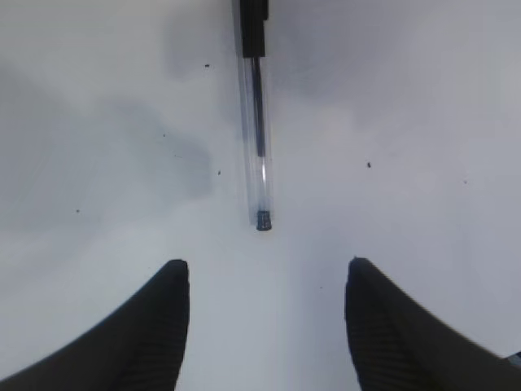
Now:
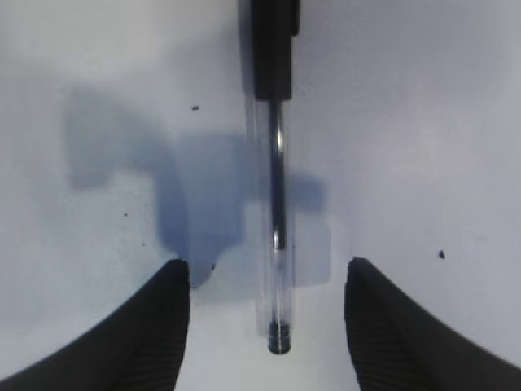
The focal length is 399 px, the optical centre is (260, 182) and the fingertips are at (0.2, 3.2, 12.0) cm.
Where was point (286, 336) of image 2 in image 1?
[268, 217]
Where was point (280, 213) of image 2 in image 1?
[260, 130]
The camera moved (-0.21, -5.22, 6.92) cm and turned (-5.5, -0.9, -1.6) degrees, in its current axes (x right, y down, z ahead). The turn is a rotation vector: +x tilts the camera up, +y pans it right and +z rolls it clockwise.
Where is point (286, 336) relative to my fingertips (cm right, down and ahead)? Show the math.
Match in image 1: (268, 217)
Lens distortion: small
With the camera's turn undone = (268, 217) rotated by (5.5, 0.9, 1.6) degrees = (274, 179)
Disparity in y = 179 - 336 = -157 px
Pixels from centre = 179 - 182 = -3 px
Depth = (focal length * move down - pixels from centre * move ahead) / disparity = (399 * (-5.22) - (-3) * 6.92) / (-157) = (-2082.78 - (-20.76)) / (-157) = -2062.02 / (-157) = 13.1 cm
Right of the camera = (x - centre x) * depth / focal length = (286 - 260) * 13.1 / 399 = 0.9 cm
Down from the camera = (y - centre y) * depth / focal length = (336 - 182) * 13.1 / 399 = 5.1 cm
Offset = (right, down, depth) - fingertips = (0.9, 5.1, 13.1) - (0.2, 3.2, 12.0) = (0.7, 1.9, 1.1) cm
Would closing now pinch that exact spot? no
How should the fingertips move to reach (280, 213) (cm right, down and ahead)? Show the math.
Match in image 1: (260, 130)
Lens distortion: small
With the camera's turn undone = (260, 130) rotated by (5.5, 0.9, 1.6) degrees = (268, 91)
Disparity in y = 91 - 213 = -122 px
Pixels from centre = 91 - 182 = -91 px
Depth = (focal length * move down - pixels from centre * move ahead) / disparity = (399 * (-5.22) - (-91) * 6.92) / (-122) = (-2082.78 - (-629.72)) / (-122) = -1453.06 / (-122) = 11.9 cm
Right of the camera = (x - centre x) * depth / focal length = (280 - 260) * 11.9 / 399 = 0.6 cm
Down from the camera = (y - centre y) * depth / focal length = (213 - 182) * 11.9 / 399 = 0.9 cm
Offset = (right, down, depth) - fingertips = (0.6, 0.9, 11.9) - (0.2, 3.2, 12.0) = (0.4, -2.3, -0.1) cm
Would closing now pinch that exact spot? no
